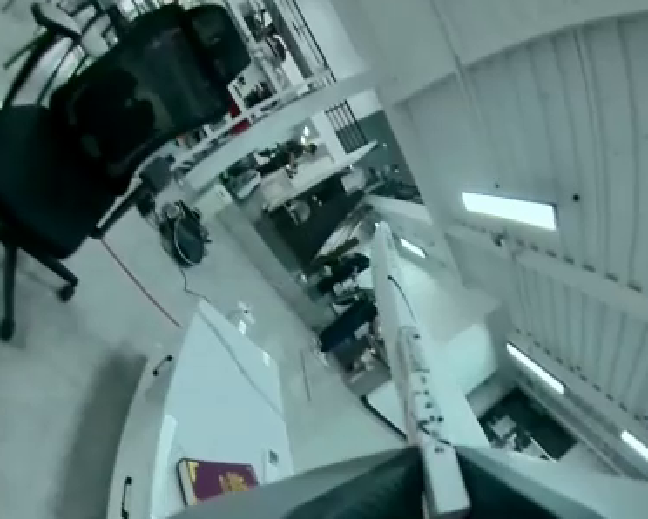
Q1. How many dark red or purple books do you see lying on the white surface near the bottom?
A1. Just one.

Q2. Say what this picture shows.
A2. It shows a tilted view of a workspace with a black office chair, a white cabinet with a dark red or purple book on it, and cluttered work areas under a pale ceiling with bright lights.

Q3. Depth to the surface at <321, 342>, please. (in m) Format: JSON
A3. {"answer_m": 3.83}

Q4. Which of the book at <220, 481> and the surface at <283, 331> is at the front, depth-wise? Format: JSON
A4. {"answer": "book at <220, 481>"}

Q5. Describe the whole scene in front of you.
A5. You are looking at a large indoor workspace from a steeply tilted angle, with a black office chair on a pale floor at the upper left. A white cabinet with dark handles stands near the bottom, with a dark red or purple book resting on it. Cluttered work areas fill the middle, and a pale ridged ceiling with bright lights is on the right.

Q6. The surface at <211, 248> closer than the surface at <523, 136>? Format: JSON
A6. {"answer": false}

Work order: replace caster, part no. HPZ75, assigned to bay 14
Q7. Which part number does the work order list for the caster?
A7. The part number listed is HPZ75.

